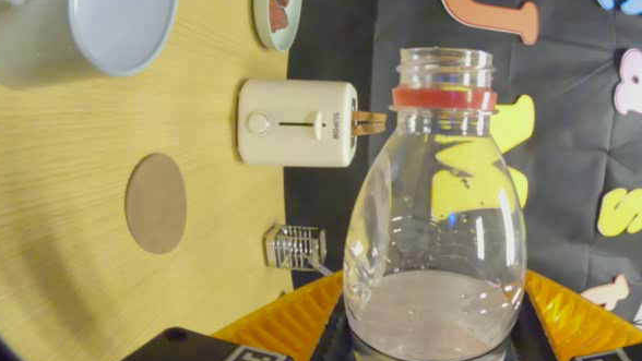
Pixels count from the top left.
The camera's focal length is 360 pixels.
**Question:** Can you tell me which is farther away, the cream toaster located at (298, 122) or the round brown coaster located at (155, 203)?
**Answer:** Probably the cream toaster.

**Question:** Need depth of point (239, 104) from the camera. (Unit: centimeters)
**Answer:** It's roughly 48 cm from the lens.

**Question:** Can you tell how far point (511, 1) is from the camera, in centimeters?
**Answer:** It's roughly 72 cm from the lens.

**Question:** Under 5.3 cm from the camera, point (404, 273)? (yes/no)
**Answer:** no

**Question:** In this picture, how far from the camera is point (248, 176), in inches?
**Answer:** Point (248, 176) sits about 21 in away.

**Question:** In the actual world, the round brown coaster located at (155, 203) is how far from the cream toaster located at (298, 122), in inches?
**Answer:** Somewhere around 9 in.

